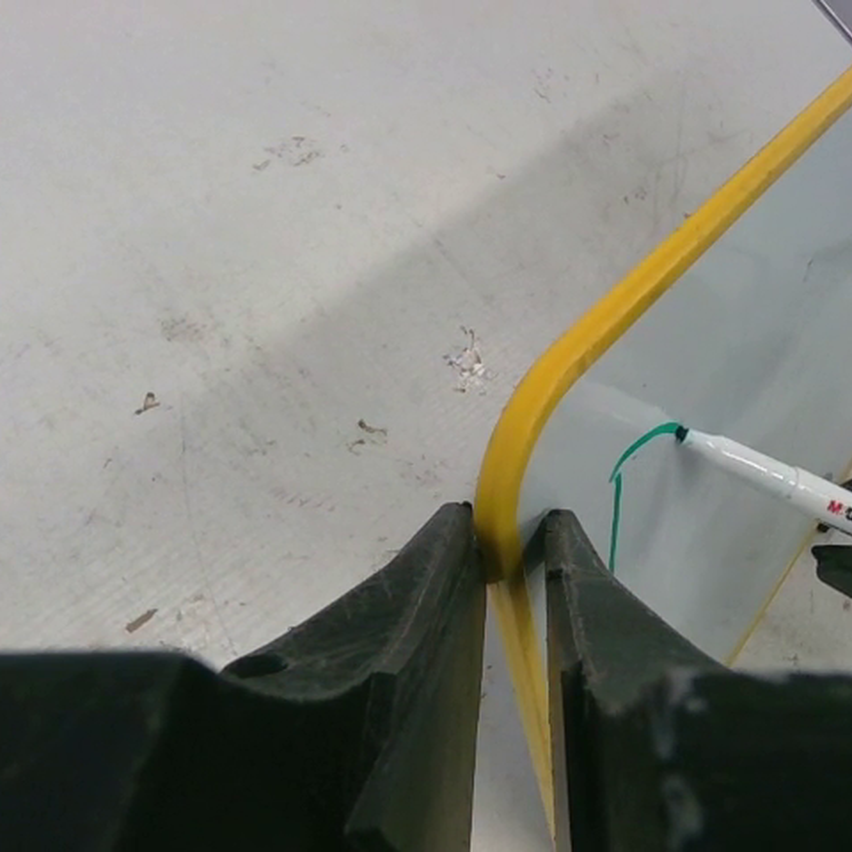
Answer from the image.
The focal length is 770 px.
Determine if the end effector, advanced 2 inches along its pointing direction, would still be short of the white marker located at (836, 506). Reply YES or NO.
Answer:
NO
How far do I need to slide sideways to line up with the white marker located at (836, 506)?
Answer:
79 millimetres right
